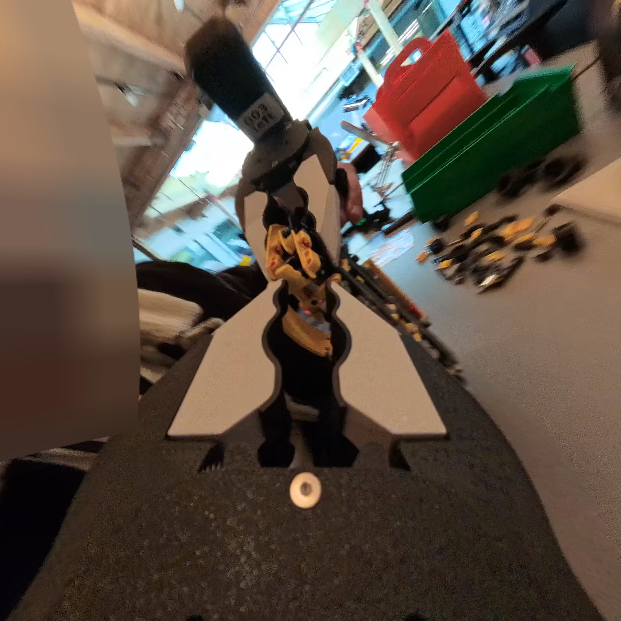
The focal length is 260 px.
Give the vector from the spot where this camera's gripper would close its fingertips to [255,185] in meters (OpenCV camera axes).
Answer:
(-0.050, -0.101, 0.088)

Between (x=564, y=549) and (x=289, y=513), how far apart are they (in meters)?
0.236

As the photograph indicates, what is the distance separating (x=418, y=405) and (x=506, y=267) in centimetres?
37.3

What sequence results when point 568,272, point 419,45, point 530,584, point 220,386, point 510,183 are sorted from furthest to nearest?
point 419,45
point 510,183
point 568,272
point 220,386
point 530,584

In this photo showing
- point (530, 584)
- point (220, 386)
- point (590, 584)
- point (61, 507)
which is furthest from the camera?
point (61, 507)

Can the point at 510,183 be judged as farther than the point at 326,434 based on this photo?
Yes

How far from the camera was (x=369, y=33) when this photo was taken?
489.0 centimetres

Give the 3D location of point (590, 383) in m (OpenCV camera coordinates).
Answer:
(0.229, 0.059, 0.213)

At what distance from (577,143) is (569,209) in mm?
183

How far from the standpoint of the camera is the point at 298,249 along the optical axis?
164 mm

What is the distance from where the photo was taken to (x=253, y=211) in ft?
0.737

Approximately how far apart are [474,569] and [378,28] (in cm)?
726.1

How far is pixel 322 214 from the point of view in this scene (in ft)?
0.618

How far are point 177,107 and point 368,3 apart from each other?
397.6 cm

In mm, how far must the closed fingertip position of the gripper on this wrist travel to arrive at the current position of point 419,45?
1131

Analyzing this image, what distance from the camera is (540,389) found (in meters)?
0.235

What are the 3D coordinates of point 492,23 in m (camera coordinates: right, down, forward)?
(1.837, -2.900, 2.635)

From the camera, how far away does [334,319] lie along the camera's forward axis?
0.340ft

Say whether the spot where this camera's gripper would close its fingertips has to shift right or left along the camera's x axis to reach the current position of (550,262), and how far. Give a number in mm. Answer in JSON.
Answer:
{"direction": "right", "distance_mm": 292}

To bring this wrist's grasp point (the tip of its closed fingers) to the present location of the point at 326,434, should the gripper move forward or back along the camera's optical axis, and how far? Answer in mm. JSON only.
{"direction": "forward", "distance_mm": 213}

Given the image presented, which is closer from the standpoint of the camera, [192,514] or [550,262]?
[192,514]

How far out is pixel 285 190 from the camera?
0.244 meters

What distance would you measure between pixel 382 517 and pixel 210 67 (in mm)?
264

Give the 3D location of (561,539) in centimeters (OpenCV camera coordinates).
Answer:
(16.4, 15.0, 17.0)

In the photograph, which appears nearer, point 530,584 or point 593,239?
point 530,584

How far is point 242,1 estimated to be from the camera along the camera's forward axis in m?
3.661

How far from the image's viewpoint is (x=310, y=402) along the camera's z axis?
421 millimetres
